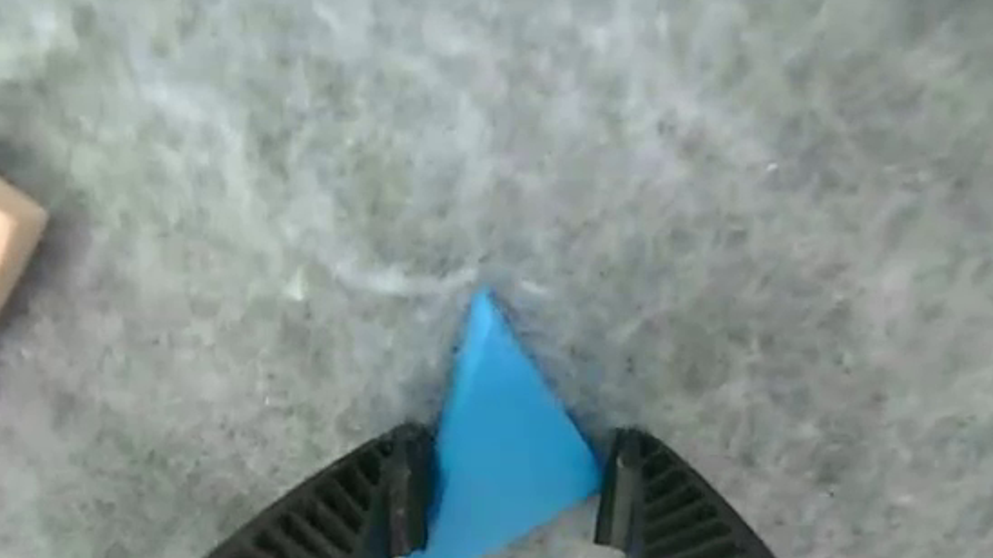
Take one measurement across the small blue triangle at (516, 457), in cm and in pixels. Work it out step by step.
True span: about 2.3 cm
Edge pixels: (437, 438), (599, 478)
Span in pixels = sqrt((599 - 437)^2 + (478 - 438)^2) = 167 px
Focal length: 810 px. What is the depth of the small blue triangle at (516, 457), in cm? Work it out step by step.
Distance from the camera = focal length * true span / span in pixels = 810 * 2.3 / 167 = 11.2 cm
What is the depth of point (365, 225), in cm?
10.7
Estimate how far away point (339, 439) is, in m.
0.116
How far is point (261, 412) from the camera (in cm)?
11.4
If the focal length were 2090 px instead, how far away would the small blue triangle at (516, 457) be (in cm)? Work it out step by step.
Distance from the camera = focal length * true span / span in pixels = 2090 * 2.3 / 167 = 28.8 cm
